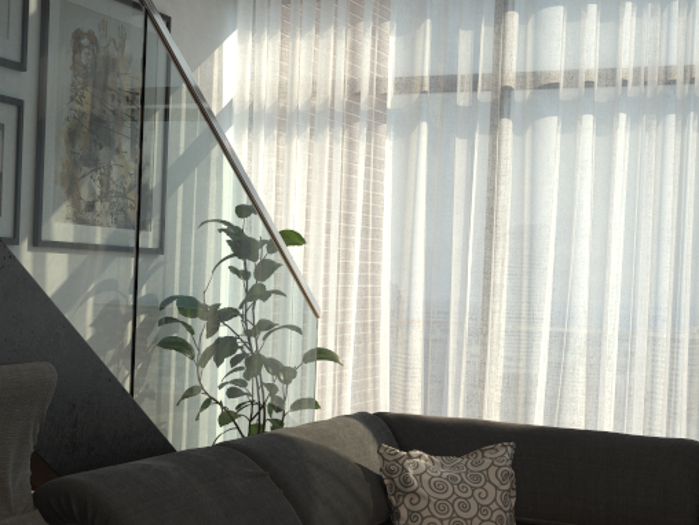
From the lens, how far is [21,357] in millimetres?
2319

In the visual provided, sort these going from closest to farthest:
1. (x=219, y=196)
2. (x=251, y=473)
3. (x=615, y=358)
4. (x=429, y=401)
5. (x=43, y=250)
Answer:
(x=43, y=250), (x=251, y=473), (x=219, y=196), (x=615, y=358), (x=429, y=401)

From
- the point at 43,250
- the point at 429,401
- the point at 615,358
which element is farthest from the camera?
the point at 429,401

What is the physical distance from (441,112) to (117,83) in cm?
268

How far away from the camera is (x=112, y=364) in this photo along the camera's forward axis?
8.83ft

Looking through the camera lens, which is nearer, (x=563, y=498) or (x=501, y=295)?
(x=563, y=498)

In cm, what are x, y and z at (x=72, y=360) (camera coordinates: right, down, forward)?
(-57, 20, 248)

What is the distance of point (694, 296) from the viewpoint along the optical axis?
4.73 metres

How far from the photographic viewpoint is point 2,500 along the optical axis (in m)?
2.10

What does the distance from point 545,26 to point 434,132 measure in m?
0.62

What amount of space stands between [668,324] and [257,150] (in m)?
1.90

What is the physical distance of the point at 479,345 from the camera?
16.6 ft

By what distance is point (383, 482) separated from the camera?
319 centimetres

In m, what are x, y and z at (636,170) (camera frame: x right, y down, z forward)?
(1.11, -0.35, 4.85)

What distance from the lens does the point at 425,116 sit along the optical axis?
527 cm

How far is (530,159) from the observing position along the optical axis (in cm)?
506

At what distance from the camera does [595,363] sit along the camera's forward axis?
4.84m

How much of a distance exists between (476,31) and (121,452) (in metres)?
3.08

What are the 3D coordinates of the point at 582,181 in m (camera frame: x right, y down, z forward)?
(0.94, -0.33, 5.04)

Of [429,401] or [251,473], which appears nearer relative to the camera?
[251,473]

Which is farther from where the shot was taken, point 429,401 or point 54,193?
point 429,401

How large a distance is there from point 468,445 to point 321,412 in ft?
6.61

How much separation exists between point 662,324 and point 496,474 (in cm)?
191
